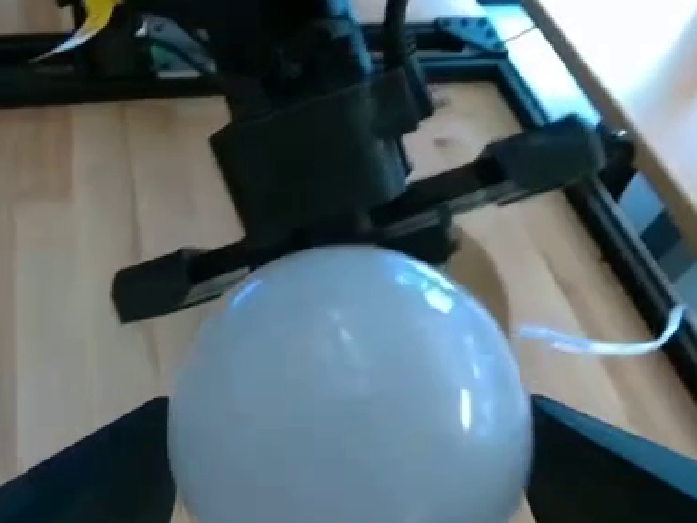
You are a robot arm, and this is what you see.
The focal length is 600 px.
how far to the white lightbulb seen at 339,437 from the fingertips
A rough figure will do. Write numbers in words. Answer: two centimetres
